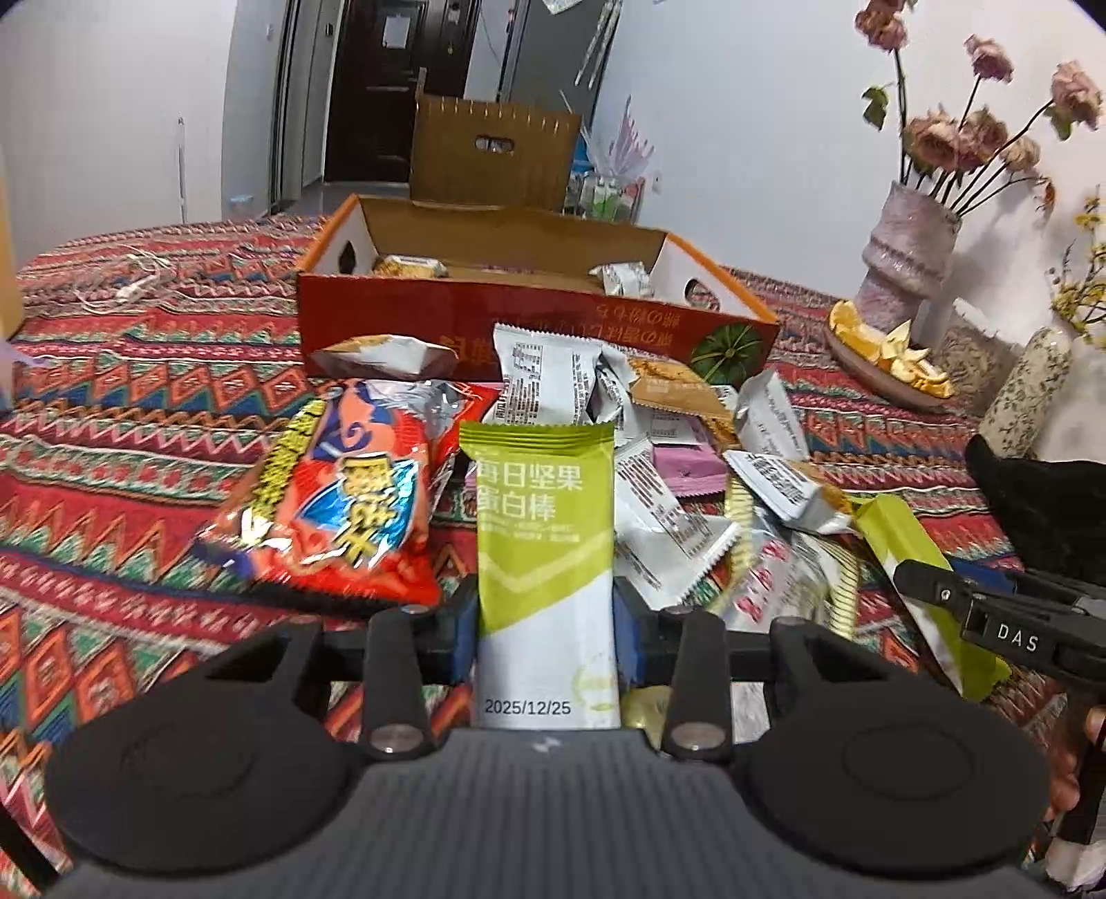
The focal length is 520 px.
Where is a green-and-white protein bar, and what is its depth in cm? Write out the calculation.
Location: (547, 547)
Edges: (479, 577), (612, 574)
Apparent size = √((612 − 479)² + (577 − 574)²) = 133 px
True size ≈ 3.9 cm
Depth = focal length × true size / apparent size = 520 × 3.9 / 133 = 15.2 cm
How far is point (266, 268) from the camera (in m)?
0.422
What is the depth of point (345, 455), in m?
0.211
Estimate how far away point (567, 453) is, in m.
0.173
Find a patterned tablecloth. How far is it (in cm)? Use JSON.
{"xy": [139, 388], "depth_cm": 25.7}
